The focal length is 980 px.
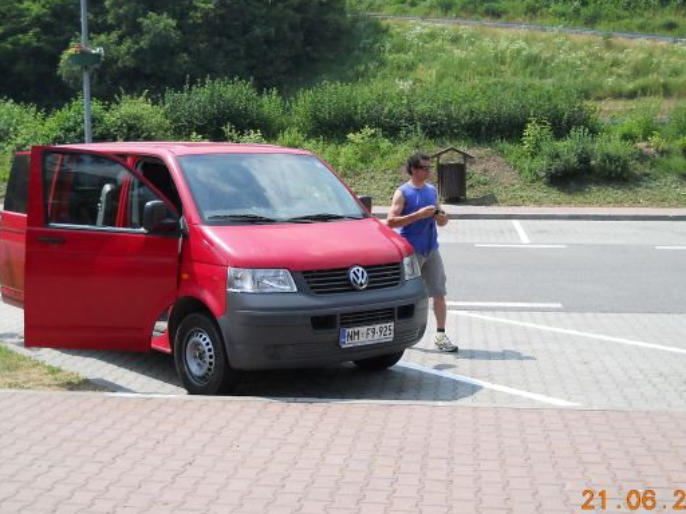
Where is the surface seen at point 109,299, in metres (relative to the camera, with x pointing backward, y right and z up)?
(-7.96, -1.91, -0.34)

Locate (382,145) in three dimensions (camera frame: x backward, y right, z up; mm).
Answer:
(-27103, 1100, 3114)

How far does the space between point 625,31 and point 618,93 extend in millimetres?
16490

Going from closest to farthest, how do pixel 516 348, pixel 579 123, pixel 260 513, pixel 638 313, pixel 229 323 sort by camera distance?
pixel 260 513 → pixel 229 323 → pixel 516 348 → pixel 638 313 → pixel 579 123

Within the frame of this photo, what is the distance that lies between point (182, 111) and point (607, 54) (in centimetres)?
1973

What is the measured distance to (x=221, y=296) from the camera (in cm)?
715

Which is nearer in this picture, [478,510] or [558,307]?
[478,510]

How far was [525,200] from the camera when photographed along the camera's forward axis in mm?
23585

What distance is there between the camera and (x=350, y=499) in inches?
194

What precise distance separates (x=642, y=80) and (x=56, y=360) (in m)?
30.3

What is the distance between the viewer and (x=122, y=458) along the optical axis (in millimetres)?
5601

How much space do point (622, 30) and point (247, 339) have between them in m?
47.7

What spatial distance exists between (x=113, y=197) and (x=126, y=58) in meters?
39.2

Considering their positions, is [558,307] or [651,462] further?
[558,307]

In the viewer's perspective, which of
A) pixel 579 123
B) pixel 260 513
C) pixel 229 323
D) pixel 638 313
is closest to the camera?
pixel 260 513

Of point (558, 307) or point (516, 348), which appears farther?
point (558, 307)

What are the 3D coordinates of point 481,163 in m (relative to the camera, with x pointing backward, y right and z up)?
(-25.77, 3.67, 2.46)

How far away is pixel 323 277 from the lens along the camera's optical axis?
7245mm

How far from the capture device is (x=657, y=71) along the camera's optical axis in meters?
36.7

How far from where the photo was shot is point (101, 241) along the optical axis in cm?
802

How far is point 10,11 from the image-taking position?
155ft

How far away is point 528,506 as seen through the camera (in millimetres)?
4864

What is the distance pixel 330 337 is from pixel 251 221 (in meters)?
1.21
